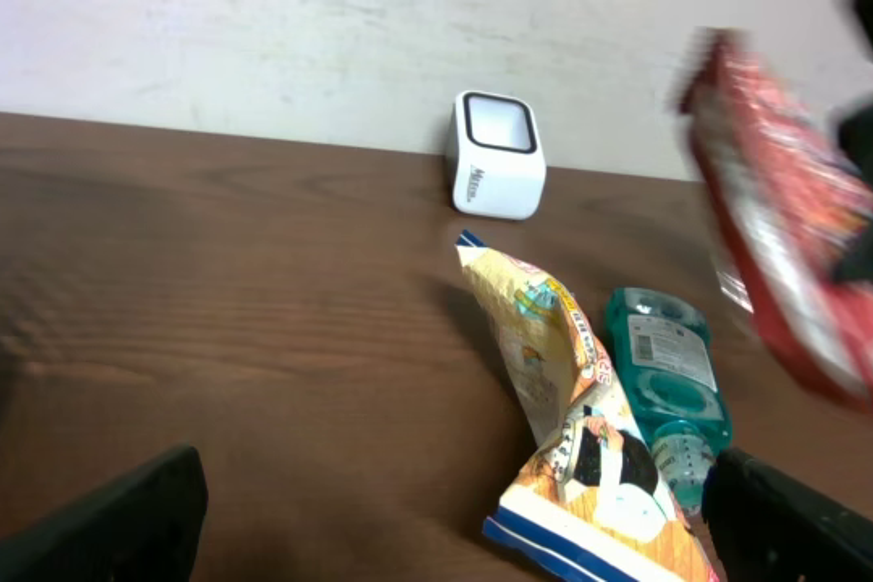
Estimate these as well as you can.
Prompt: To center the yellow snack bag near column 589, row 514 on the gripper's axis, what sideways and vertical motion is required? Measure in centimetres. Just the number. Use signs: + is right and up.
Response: (5.3, -9.2)

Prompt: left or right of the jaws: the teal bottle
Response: right

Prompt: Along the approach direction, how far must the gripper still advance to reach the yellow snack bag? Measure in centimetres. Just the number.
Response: 7.1

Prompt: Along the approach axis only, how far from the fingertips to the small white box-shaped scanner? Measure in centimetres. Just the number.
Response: 43.0

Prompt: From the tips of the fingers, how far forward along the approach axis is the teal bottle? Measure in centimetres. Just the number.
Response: 24.3

